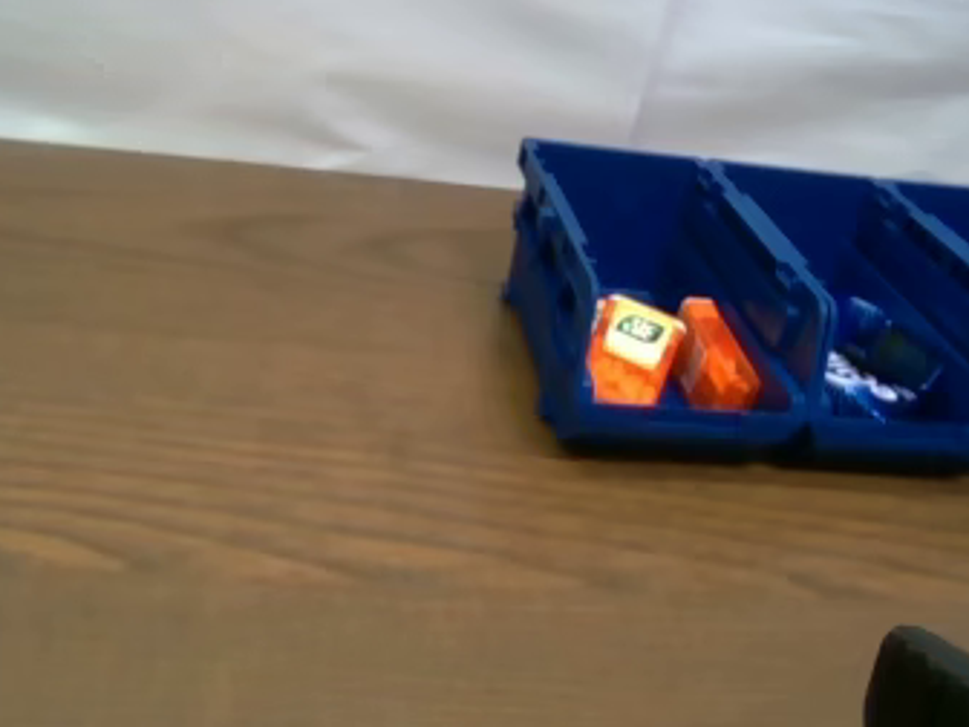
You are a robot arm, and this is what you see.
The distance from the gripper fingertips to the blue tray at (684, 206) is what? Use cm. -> The separation between the fingertips and the blue tray at (684, 206) measures 42.8 centimetres.
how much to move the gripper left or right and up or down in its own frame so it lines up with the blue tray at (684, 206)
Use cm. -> The in-plane displacement from the gripper axis to the blue tray at (684, 206) amounts to 12.2 centimetres to the right and 8.2 centimetres down.
